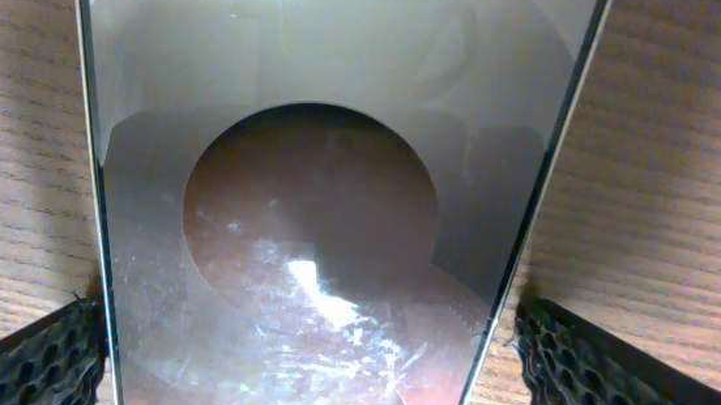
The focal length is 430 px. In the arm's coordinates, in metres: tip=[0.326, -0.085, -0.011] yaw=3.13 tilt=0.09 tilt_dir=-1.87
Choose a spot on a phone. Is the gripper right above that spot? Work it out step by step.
Phone: at (316, 136)
Where the gripper would land: (302, 325)
Error right in the picture: about 0.001 m
Error up in the picture: about 0.046 m
Picture right, in the arm's axes = (cos(yaw), sin(yaw)) = (cos(3.13), sin(3.13)) = (-1.000, 0.012)
Picture up, in the arm's axes = (-sin(yaw), cos(yaw)) = (-0.012, -1.000)
Move = error right * picture right + error up * picture up = 0.001 * (-1.000, 0.012) + 0.046 * (-0.012, -1.000) = (-0.002, -0.046) m
Goal = tip + move = (0.326, -0.085) + (-0.002, -0.046) = (0.324, -0.131) m
Distance to move = sqrt((-0.002)^2 + (-0.046)^2) = 0.046 m
Lined up (within 0.02 m)? 0.046 >= 0.02, so no
